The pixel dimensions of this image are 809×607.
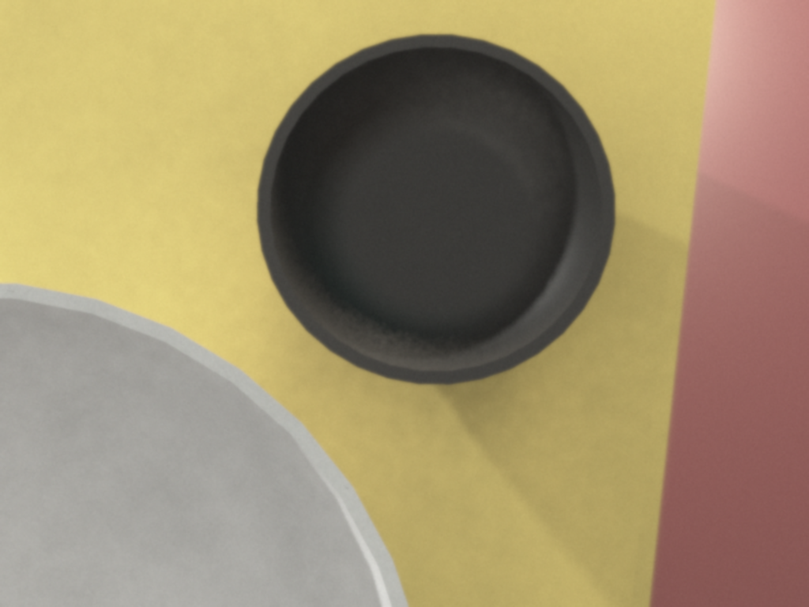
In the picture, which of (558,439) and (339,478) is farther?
(558,439)

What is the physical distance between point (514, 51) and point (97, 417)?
0.393ft

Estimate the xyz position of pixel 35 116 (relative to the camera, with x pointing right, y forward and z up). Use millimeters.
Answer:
(-84, 504, 43)

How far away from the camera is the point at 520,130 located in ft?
1.619

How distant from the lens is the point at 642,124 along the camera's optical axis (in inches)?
19.81

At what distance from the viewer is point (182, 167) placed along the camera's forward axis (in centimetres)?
50.2

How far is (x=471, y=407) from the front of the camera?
0.492 meters

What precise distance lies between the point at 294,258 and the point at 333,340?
22 mm

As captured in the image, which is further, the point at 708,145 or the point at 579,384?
the point at 708,145

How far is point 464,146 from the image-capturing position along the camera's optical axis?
498 mm

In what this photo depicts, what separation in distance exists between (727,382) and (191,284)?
483mm

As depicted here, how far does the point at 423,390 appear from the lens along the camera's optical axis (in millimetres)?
493

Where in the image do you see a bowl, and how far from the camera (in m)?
[436,209], 0.496 m

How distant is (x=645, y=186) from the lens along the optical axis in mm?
501

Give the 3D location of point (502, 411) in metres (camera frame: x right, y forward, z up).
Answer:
(0.022, 0.492, -0.024)

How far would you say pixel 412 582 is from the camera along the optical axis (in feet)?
1.592

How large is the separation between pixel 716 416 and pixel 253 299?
47.5 cm

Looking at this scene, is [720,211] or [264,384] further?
[720,211]
